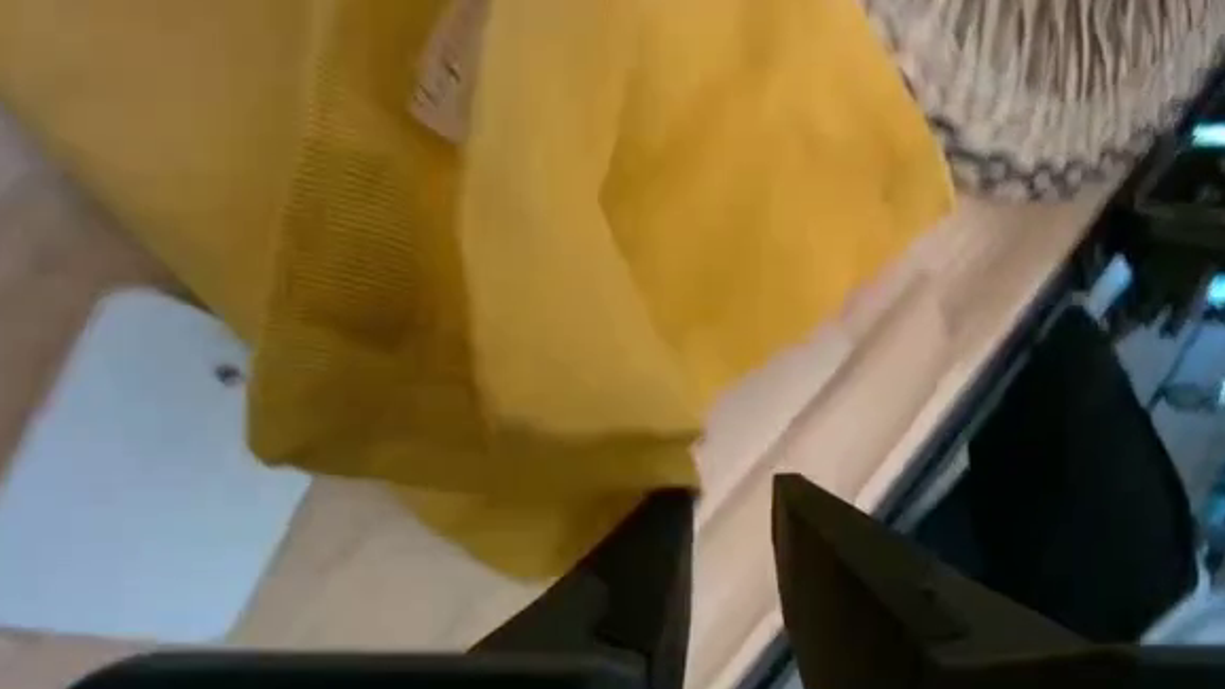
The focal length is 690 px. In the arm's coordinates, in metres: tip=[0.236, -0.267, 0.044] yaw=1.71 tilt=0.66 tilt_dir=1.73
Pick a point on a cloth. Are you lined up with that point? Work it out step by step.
Cloth: at (503, 295)
Where the gripper would land, going straight down: (588, 425)
Offset right in the image ≈ -0.026 m
Offset up in the image ≈ 0.034 m
Image right, in the arm's axes = (cos(yaw), sin(yaw)) = (cos(1.71), sin(1.71)) = (-0.139, 0.990)
Image up, in the arm's axes = (-sin(yaw), cos(yaw)) = (-0.990, -0.139)
Move = offset right * image right + offset up * image up = -0.026 * (-0.139, 0.990) + 0.034 * (-0.990, -0.139) = (-0.030, -0.030) m
Goal = tip + move = (0.236, -0.267) + (-0.030, -0.030) = (0.206, -0.297) m
Distance to move = sqrt((-0.030)^2 + (-0.030)^2) = 0.042 m
Lined up (within 0.02 m)? 0.042 >= 0.02, so no
